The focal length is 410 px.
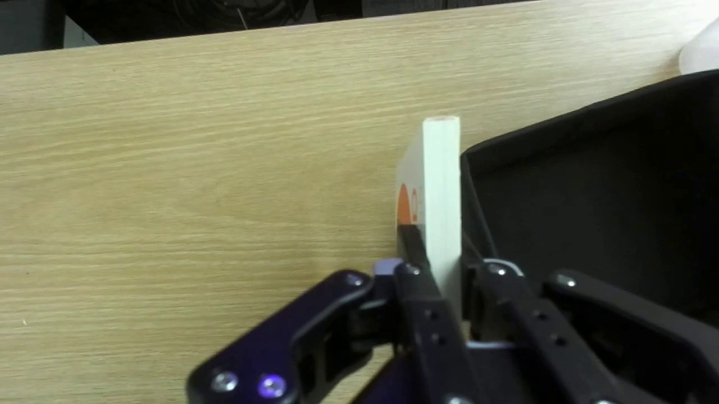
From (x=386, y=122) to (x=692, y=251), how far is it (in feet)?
0.725

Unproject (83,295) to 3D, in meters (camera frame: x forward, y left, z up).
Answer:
(0.286, 0.192, -0.064)

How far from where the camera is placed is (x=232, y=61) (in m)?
0.324

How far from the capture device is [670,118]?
273 millimetres

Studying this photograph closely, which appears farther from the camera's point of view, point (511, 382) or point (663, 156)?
point (663, 156)

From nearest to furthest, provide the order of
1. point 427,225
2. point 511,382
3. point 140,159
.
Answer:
1. point 511,382
2. point 427,225
3. point 140,159

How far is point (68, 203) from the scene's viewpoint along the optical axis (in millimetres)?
303

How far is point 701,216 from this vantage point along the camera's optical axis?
0.275 metres

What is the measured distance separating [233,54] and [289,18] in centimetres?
35.9

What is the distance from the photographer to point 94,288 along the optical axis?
287 millimetres

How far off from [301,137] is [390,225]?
0.094 m

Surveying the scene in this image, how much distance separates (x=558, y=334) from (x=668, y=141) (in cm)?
26.8

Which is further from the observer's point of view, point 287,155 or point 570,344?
point 287,155

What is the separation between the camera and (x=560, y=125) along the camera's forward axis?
236 mm

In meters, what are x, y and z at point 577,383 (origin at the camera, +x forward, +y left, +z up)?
(0.074, -0.039, -0.032)

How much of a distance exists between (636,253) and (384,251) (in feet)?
0.544

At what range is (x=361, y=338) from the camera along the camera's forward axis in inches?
4.79

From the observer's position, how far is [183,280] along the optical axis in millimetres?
285

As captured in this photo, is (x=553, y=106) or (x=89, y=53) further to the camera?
(x=89, y=53)

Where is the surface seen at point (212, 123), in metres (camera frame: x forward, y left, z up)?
(0.313, 0.112, 0.061)

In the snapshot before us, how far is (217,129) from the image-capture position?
12.26 inches

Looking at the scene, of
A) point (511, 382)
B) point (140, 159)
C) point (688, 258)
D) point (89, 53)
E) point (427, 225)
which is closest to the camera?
point (511, 382)

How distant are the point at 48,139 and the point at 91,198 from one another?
6.3 centimetres
